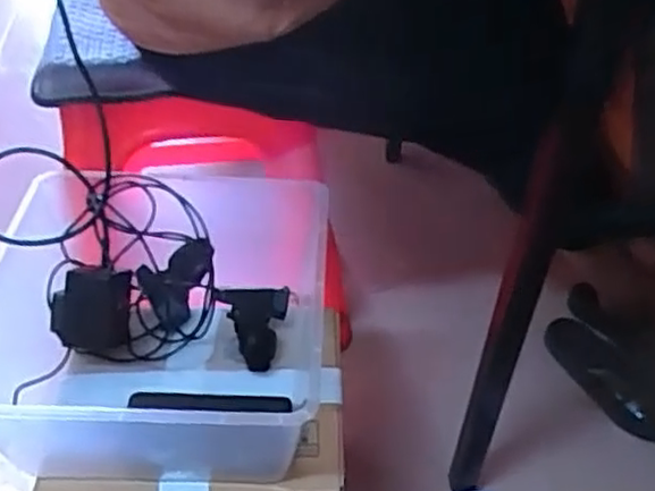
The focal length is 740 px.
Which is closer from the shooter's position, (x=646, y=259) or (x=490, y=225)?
(x=646, y=259)

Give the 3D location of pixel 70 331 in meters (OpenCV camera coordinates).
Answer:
(-0.263, 0.089, 0.775)

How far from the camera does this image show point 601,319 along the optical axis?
122.3 cm

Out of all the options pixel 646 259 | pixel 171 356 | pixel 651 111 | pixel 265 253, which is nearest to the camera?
pixel 651 111

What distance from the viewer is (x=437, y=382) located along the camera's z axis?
1.265 metres

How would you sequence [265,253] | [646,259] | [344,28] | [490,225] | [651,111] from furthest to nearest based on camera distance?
1. [490,225]
2. [646,259]
3. [265,253]
4. [344,28]
5. [651,111]

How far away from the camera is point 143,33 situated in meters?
0.794

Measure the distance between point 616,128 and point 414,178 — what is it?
916 mm

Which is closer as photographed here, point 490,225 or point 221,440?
point 221,440

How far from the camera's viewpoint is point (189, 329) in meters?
0.815

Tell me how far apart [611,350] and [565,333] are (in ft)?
0.268

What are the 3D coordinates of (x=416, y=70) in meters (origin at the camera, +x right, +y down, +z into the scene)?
(0.085, -0.167, 0.709)

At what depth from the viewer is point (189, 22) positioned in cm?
74.4

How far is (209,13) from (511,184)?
18.54 inches

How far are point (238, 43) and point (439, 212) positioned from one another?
3.197 ft

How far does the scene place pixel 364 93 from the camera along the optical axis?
30.98 inches

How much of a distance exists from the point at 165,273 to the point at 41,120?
4.283ft

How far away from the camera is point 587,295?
49.39 inches

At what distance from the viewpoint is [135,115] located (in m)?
0.899

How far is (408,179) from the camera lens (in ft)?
5.252

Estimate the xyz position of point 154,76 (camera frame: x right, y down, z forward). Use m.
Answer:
(-0.190, -0.187, 0.839)

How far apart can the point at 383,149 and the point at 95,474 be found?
0.965m

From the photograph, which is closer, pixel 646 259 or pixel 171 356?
pixel 171 356
